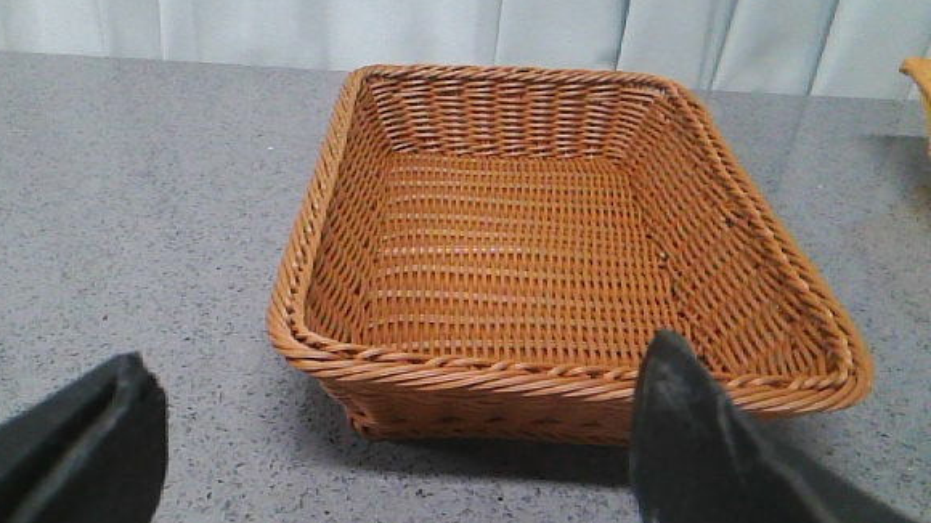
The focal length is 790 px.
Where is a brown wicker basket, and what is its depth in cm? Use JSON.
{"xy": [504, 225], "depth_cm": 50.4}
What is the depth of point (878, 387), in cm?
39.7
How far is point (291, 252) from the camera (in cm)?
36.0
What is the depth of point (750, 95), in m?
0.750
